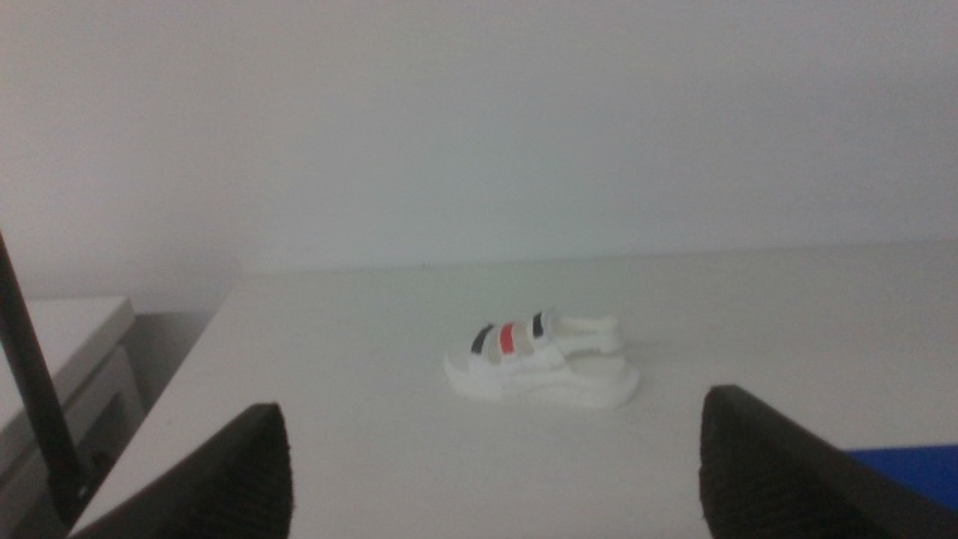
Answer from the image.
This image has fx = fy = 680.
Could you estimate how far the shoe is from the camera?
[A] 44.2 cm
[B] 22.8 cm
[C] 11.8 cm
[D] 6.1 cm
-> A
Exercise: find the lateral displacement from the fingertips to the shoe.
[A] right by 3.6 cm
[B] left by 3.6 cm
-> A
